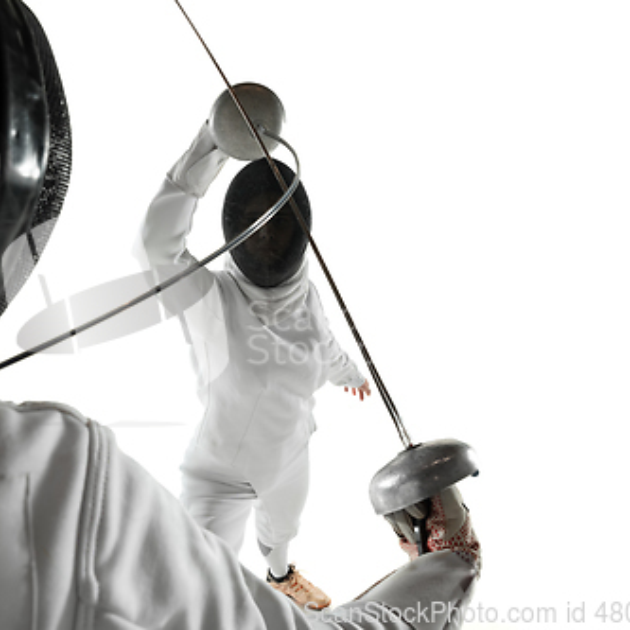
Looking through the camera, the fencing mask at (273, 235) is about 2.1 meters away.
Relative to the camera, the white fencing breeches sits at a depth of 2.3 meters.
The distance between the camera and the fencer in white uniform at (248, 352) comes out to 2.3 meters.
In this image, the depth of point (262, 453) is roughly 2.3 meters.
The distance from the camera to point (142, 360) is 2.0 meters.
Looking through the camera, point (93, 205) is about 2.1 meters away.
